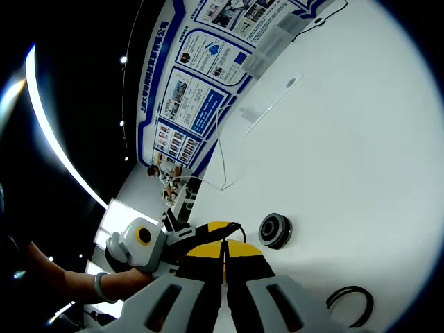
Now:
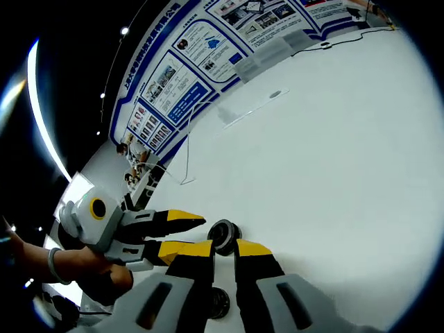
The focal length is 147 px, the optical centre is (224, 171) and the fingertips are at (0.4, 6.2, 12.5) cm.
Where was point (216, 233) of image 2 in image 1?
[266, 228]
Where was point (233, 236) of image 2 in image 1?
[284, 228]
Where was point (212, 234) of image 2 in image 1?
[263, 229]
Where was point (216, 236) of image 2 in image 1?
[267, 231]
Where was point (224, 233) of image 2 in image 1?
[275, 226]
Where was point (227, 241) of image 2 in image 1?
[279, 234]
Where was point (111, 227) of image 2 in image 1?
[157, 250]
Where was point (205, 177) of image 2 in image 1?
[244, 177]
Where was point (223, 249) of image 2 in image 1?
[276, 242]
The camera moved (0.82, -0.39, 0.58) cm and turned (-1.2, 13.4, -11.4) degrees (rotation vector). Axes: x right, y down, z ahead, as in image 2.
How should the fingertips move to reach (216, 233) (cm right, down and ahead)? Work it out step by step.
In image 1: (266, 228)
Lens distortion: small
With the camera's turn undone = (266, 228) rotated by (1.2, -13.4, 11.4) degrees = (219, 226)
Shift in y = 226 - 233 = -7 px, too small to triangulate
Estimated depth ≈ 16.6 cm
Right of the camera ≈ -1.0 cm
Down from the camera ≈ 7.4 cm
Offset = (right, down, depth) - fingertips = (-1.0, 7.4, 16.6) - (0.4, 6.2, 12.5) = (-1.4, 1.2, 4.1) cm
Between the fingers? no
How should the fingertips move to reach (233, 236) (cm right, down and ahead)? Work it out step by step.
In image 1: (284, 228)
Lens distortion: too large to triangulate
Estimated depth ≈ 15.1 cm
Right of the camera ≈ 1.0 cm
Down from the camera ≈ 7.1 cm
Offset = (right, down, depth) - fingertips = (1.0, 7.1, 15.1) - (0.4, 6.2, 12.5) = (0.6, 0.9, 2.6) cm
Between the fingers? no
